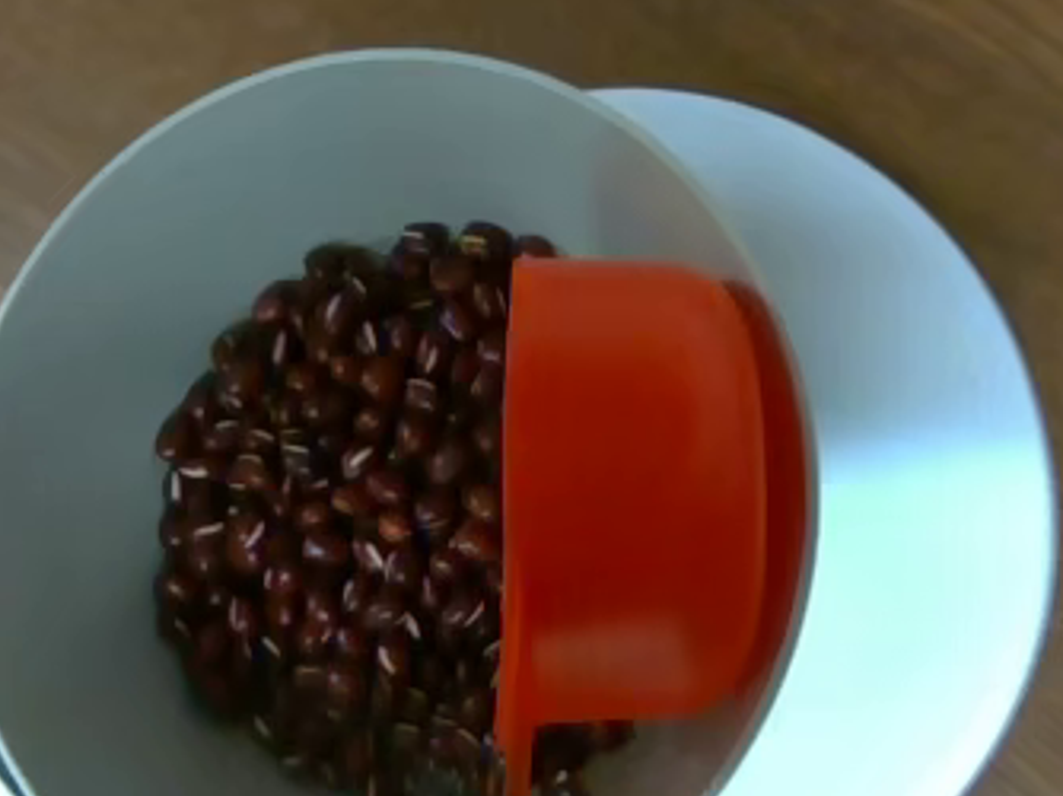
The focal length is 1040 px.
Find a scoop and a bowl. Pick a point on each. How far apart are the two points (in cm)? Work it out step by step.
Scoop: pixel (654, 463), depth ≈ 11.4 cm
Bowl: pixel (364, 141), depth ≈ 15.6 cm
Difference across the image ≈ 6.1 cm
Depth difference = 15.6 − 11.4 = 4.2 cm
Total distance = √(difference across the image² + depth difference²) = √(6.1² + 4.2²) = 7.4 cm
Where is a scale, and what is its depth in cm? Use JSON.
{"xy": [930, 444], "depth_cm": 16.1}
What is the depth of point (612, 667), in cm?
11.3
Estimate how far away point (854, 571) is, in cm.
16.4
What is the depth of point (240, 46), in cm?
24.9
